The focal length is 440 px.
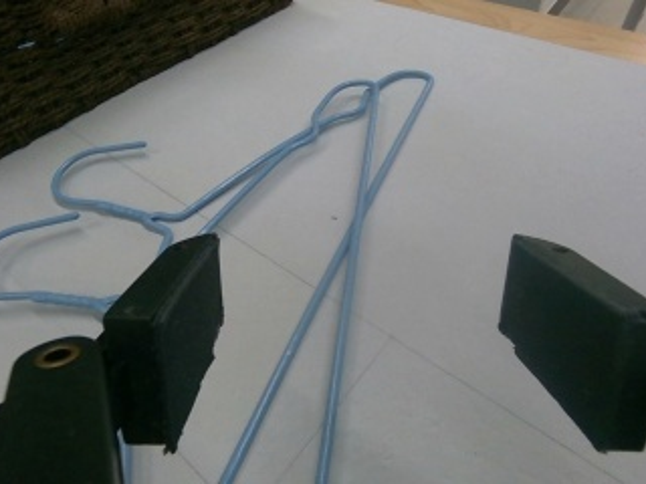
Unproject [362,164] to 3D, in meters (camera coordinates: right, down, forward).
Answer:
(0.024, -0.048, 0.271)

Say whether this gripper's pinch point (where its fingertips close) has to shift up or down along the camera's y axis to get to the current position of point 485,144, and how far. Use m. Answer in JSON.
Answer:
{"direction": "up", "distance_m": 0.069}

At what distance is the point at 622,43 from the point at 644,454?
372mm

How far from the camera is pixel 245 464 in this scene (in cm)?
16.7

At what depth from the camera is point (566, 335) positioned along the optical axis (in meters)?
0.080

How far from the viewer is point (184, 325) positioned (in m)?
0.077

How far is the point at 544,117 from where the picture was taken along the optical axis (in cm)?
29.2

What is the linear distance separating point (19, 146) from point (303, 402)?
27.8 cm

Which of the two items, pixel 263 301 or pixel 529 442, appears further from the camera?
pixel 263 301

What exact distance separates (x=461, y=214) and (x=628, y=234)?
0.084m

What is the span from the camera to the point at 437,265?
0.221 metres

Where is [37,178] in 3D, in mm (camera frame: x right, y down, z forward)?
(-189, -42, 288)

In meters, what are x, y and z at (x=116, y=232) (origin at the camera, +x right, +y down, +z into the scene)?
(-0.119, -0.005, 0.251)

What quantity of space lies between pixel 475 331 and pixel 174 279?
0.154 m

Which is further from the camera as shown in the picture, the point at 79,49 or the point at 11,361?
the point at 79,49

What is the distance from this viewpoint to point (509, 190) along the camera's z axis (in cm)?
25.1

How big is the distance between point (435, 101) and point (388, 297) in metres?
0.170

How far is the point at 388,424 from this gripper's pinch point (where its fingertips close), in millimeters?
91

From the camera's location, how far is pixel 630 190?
0.801 ft

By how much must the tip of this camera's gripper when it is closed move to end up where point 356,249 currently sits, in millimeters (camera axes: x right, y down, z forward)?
(9, -3, 114)

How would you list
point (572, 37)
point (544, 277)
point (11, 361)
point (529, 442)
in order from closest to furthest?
point (544, 277) < point (529, 442) < point (11, 361) < point (572, 37)

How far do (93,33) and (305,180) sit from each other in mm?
197

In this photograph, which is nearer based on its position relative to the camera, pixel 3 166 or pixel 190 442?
pixel 190 442

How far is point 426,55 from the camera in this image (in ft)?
1.163

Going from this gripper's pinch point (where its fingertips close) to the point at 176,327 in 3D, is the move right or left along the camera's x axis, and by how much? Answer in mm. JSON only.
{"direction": "left", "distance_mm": 33}

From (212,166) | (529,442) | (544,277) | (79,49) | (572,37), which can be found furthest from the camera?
(572,37)

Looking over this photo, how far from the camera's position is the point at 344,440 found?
170 millimetres
